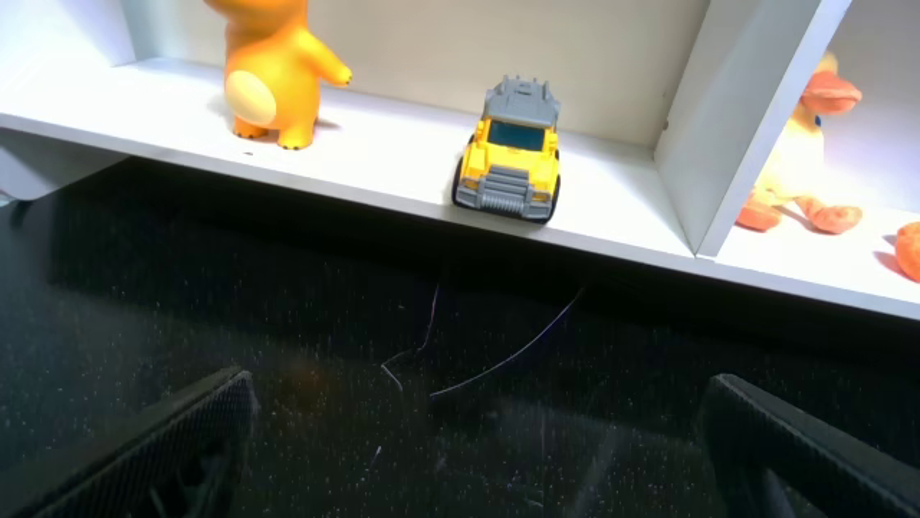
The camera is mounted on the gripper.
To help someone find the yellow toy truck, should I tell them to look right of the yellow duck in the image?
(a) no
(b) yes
a
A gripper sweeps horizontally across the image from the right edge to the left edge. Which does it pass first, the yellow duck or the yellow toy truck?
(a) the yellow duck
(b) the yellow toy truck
a
